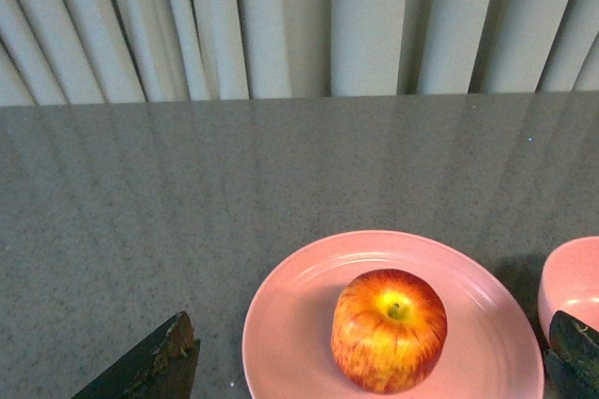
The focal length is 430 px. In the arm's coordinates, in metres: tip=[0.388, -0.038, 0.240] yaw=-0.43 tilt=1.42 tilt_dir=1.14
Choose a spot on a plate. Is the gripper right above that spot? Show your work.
Plate: pixel (294, 382)
Going straight down, the gripper lands: below the picture
Offset right in the picture ~ -0.022 m
Offset up in the picture ~ 0.086 m
Picture right, in the arm's axes = (cos(yaw), sin(yaw)) = (cos(-0.43), sin(-0.43)) = (0.909, -0.417)
Picture up, in the arm's axes = (-sin(yaw), cos(yaw)) = (0.417, 0.909)
Move = offset right * picture right + offset up * picture up = -0.022 * (0.909, -0.417) + 0.086 * (0.417, 0.909) = (0.016, 0.087) m
Target = tip + move = (0.388, -0.038) + (0.016, 0.087) = (0.404, 0.049) m
Length of the move = sqrt(0.016**2 + 0.087**2) = 0.088 m
Lined up (within 0.02 m)? 0.088 >= 0.02, so no
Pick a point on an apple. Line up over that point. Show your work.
Apple: pixel (389, 329)
Going straight down, the gripper lands: below the picture
Offset right in the picture ~ 0.032 m
Offset up in the picture ~ 0.082 m
Picture right, in the arm's axes = (cos(yaw), sin(yaw)) = (cos(-0.43), sin(-0.43)) = (0.909, -0.417)
Picture up, in the arm's axes = (-sin(yaw), cos(yaw)) = (0.417, 0.909)
Move = offset right * picture right + offset up * picture up = 0.032 * (0.909, -0.417) + 0.082 * (0.417, 0.909) = (0.063, 0.061) m
Target = tip + move = (0.388, -0.038) + (0.063, 0.061) = (0.451, 0.023) m
Length of the move = sqrt(0.063**2 + 0.061**2) = 0.088 m
Lined up already (within 0.02 m)? 0.088 >= 0.02, so no
